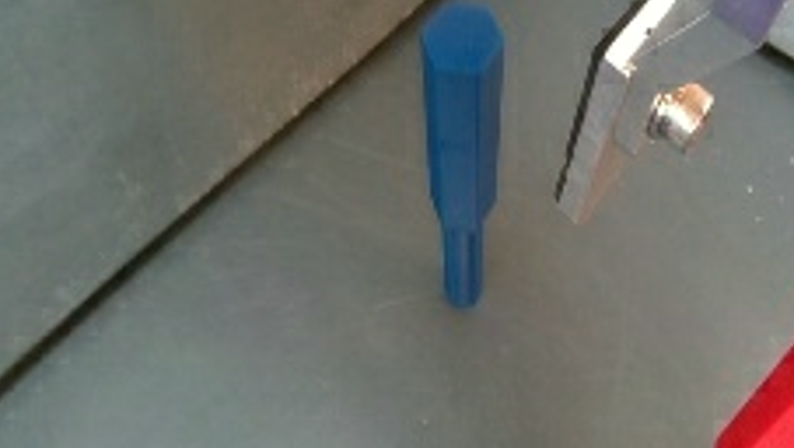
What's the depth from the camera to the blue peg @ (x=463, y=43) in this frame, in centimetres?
14.5 centimetres

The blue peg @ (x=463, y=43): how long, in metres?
0.097 metres

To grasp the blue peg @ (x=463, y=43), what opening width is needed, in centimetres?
2.0 centimetres

